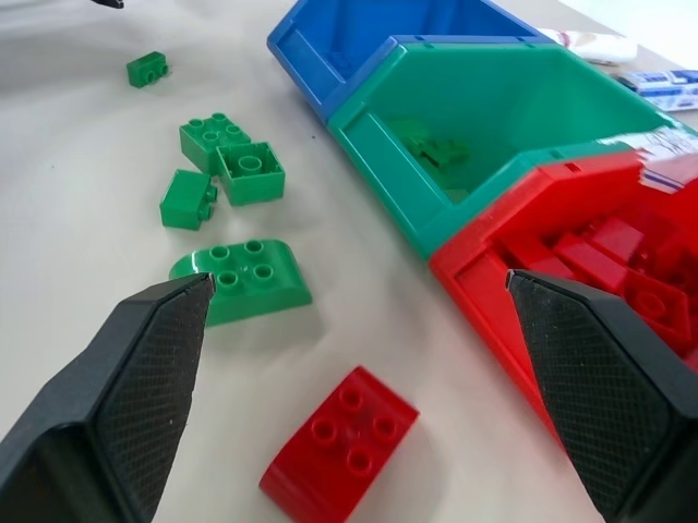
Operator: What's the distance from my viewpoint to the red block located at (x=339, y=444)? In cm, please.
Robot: around 15 centimetres
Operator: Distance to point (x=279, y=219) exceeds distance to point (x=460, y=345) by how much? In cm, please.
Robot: around 4 centimetres
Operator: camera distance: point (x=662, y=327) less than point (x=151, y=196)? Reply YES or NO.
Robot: YES
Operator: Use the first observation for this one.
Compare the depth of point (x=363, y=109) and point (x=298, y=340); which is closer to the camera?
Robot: point (x=298, y=340)
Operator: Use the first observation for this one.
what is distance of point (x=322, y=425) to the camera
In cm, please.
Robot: around 15 centimetres
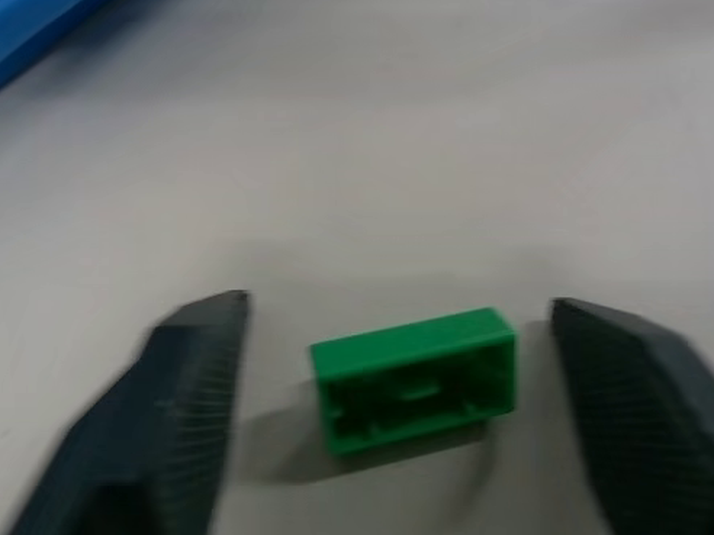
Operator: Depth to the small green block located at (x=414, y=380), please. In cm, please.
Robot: around 9 centimetres
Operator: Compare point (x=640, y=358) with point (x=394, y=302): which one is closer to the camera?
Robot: point (x=640, y=358)
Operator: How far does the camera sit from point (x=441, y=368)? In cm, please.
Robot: around 9 centimetres
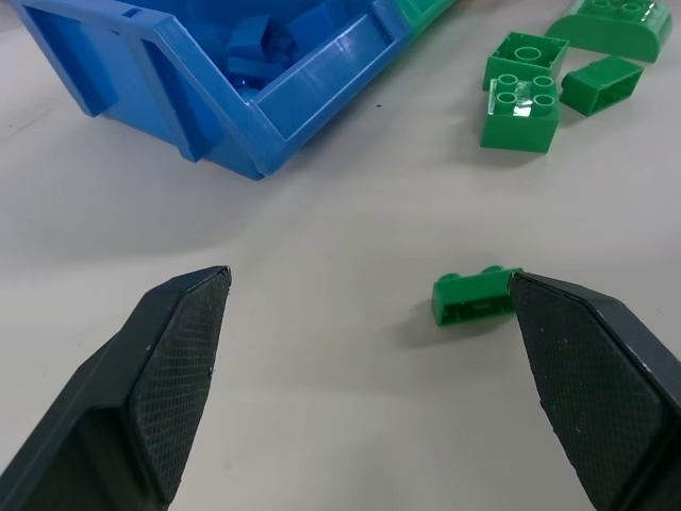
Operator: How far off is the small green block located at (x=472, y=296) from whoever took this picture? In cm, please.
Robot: around 14 centimetres
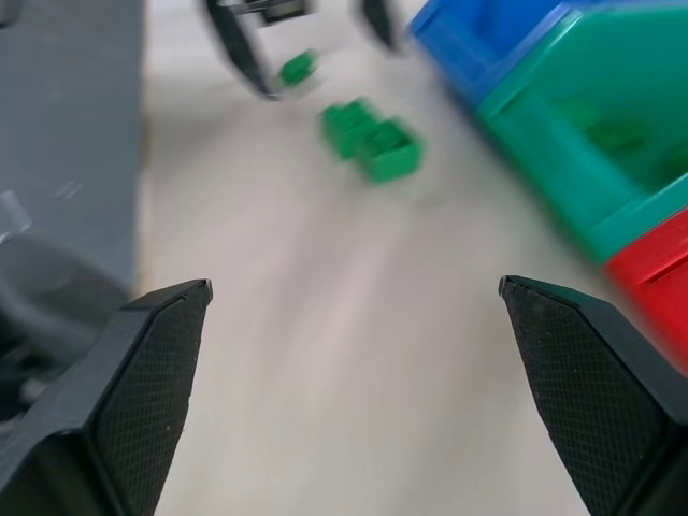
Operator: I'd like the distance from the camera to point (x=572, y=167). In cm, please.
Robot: around 20 centimetres
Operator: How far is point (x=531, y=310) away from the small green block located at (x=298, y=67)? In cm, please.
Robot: around 27 centimetres
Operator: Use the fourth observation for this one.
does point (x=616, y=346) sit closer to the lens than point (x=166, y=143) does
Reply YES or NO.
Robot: YES
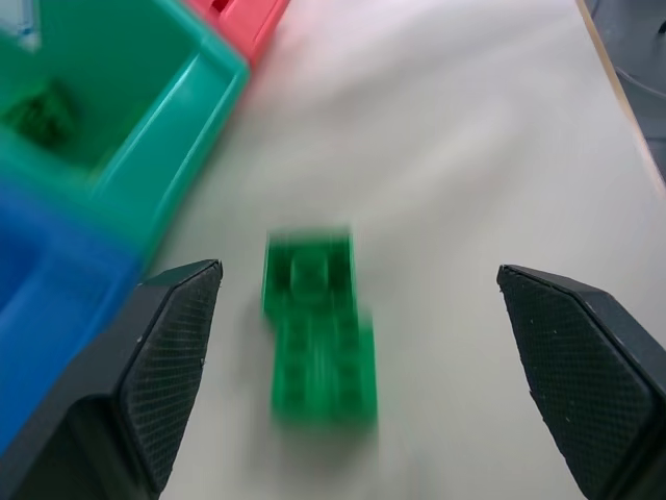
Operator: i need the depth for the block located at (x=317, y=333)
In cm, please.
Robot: around 14 centimetres
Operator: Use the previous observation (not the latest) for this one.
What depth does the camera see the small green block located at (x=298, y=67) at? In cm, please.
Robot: around 31 centimetres
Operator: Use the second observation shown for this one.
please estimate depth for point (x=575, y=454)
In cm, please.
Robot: around 9 centimetres
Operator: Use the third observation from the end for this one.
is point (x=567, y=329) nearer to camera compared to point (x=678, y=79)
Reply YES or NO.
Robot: YES
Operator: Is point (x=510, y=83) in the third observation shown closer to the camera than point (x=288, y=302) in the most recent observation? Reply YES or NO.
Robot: NO
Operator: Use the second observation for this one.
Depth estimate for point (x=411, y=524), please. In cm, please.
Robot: around 9 centimetres
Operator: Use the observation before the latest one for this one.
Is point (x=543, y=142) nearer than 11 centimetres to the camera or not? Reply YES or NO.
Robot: NO
